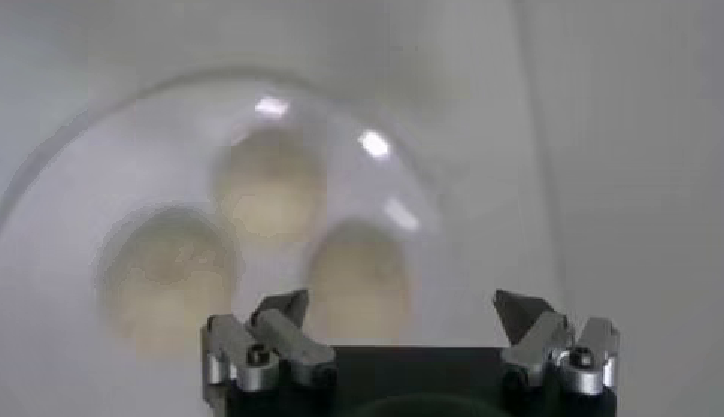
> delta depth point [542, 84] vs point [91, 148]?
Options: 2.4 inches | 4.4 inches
4.4 inches
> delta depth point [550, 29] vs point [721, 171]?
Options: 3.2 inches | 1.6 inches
3.2 inches
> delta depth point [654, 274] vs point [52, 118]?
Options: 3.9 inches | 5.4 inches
3.9 inches
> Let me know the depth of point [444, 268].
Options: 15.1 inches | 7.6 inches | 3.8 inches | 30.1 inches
15.1 inches
